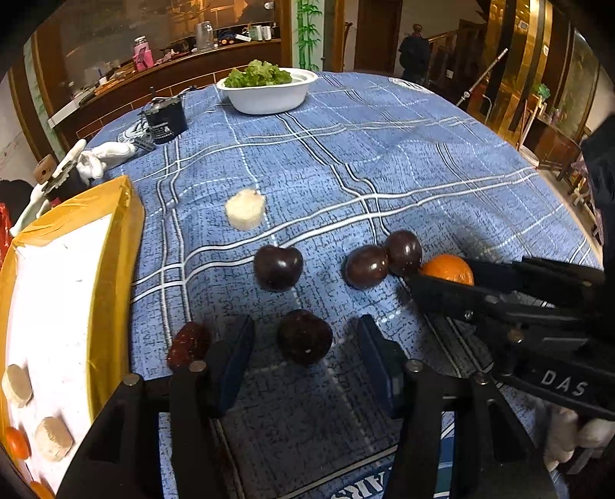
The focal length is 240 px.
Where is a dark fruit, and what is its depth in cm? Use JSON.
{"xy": [304, 336], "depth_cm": 10.6}
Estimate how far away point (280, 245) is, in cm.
15.6
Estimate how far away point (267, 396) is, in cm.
10.3
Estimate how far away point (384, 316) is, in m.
0.131
